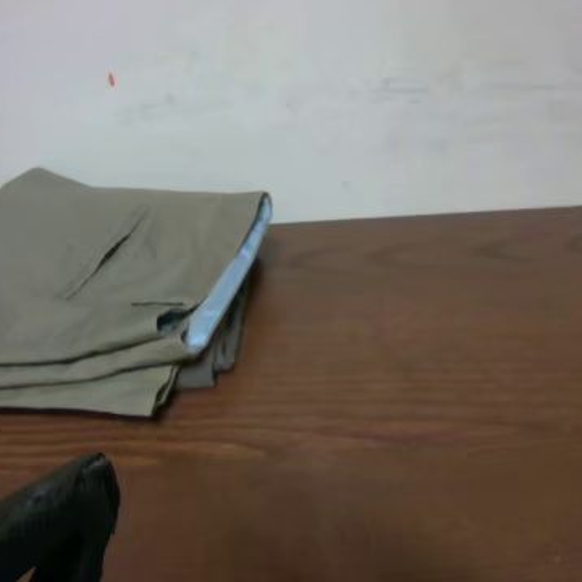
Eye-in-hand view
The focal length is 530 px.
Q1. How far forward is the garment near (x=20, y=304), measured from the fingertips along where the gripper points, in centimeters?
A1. 29.0

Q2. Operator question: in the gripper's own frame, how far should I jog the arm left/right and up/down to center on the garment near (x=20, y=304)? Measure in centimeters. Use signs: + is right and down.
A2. (-27.2, 11.6)

